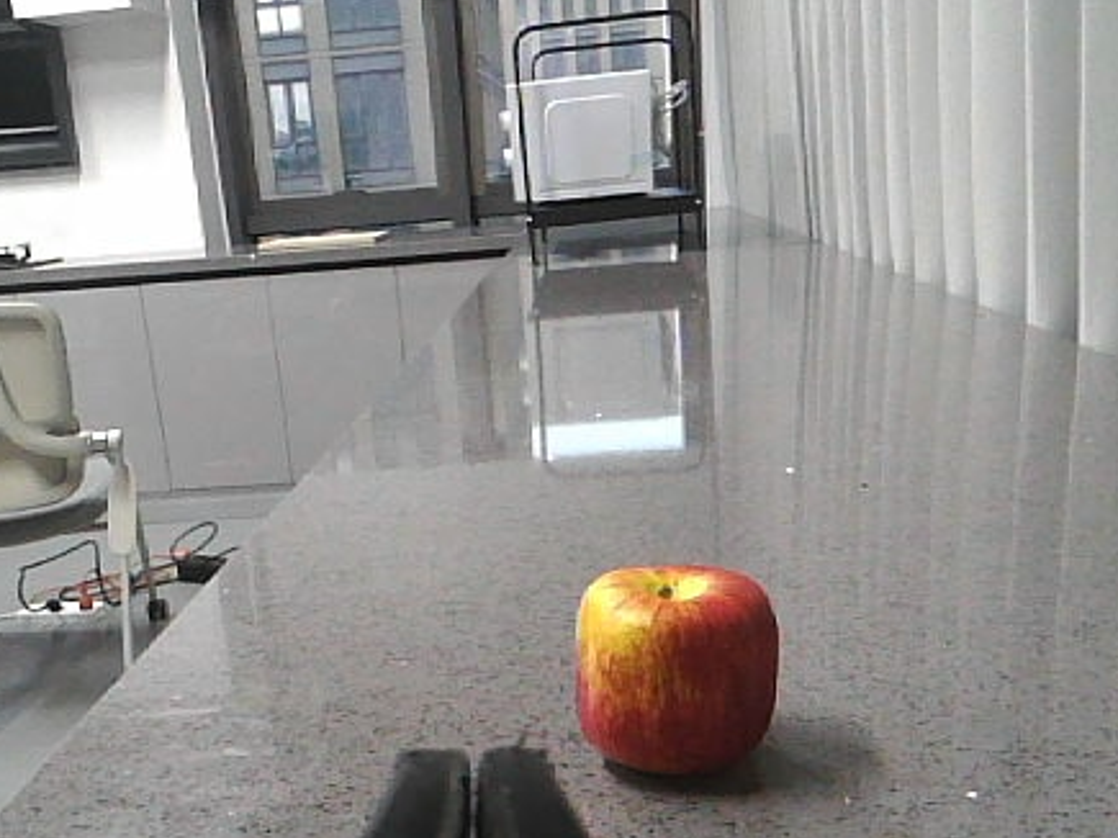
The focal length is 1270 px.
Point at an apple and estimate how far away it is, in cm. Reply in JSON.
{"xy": [674, 641], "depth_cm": 40.3}
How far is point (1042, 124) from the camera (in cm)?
122.3
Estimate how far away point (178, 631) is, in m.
0.629
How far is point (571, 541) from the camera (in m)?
0.719
